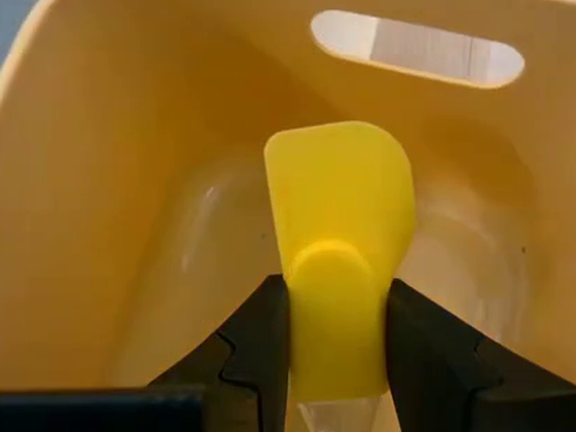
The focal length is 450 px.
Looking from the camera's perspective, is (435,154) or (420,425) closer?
(420,425)

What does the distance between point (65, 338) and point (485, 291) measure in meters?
0.12

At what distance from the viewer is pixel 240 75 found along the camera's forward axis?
114 millimetres

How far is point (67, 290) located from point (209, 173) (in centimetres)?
5.6

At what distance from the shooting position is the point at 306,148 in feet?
0.31

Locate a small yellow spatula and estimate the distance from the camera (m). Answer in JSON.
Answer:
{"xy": [339, 201], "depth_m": 0.095}

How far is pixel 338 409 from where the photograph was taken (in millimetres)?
126

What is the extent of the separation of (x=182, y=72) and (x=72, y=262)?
0.172 ft

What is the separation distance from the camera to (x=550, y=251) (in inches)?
5.04

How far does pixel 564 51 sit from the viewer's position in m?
0.09

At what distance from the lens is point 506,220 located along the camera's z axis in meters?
0.14

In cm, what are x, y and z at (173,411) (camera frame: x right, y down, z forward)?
(-0.9, 1.6, 3.6)

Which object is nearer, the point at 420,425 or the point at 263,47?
the point at 420,425

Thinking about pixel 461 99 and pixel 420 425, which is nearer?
pixel 420 425

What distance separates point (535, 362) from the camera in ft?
0.42

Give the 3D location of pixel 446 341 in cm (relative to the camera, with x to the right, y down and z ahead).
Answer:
(2.6, 2.0, 7.2)

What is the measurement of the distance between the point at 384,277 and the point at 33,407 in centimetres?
7.3

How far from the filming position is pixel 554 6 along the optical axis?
8.1cm
